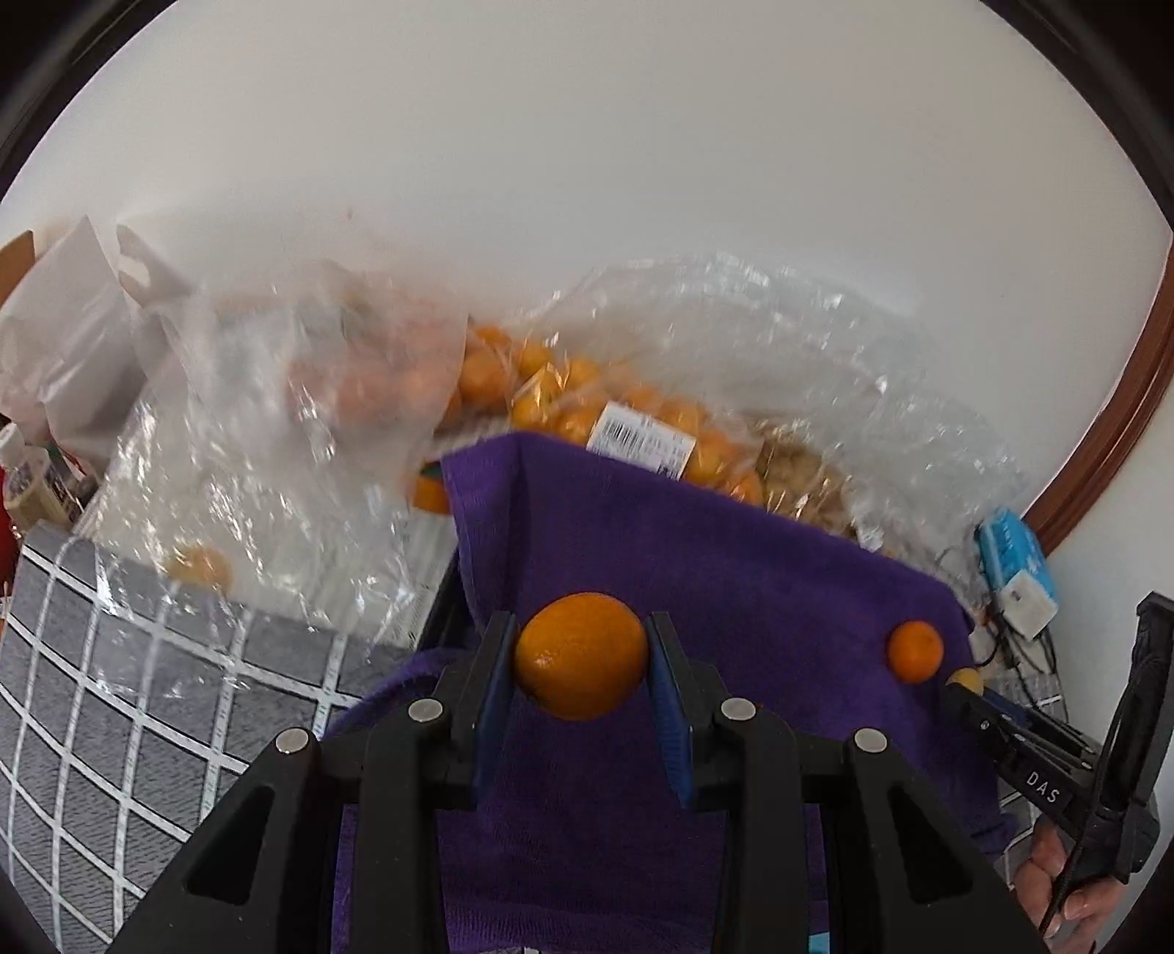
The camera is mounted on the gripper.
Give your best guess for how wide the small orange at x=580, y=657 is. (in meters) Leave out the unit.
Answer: 0.032
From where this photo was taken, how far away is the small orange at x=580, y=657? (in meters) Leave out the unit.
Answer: 0.097
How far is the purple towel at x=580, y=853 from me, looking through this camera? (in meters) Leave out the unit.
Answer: 0.126
